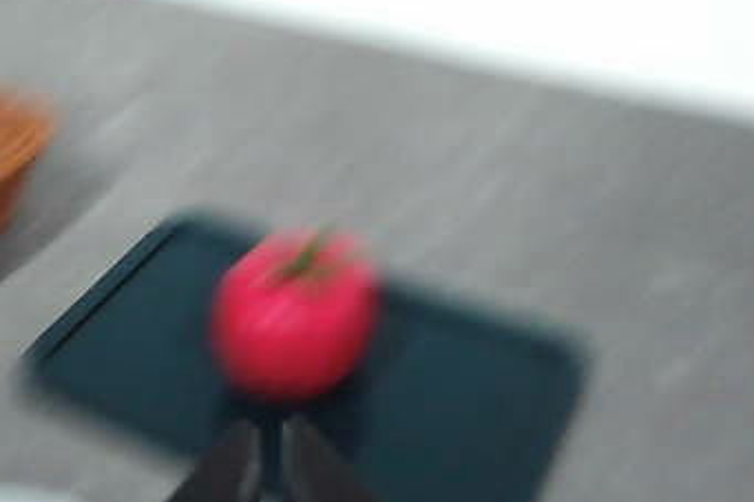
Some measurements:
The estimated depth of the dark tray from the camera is 0.495 metres.
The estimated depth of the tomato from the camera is 0.471 metres.
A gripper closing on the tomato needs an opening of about 0.080 metres.
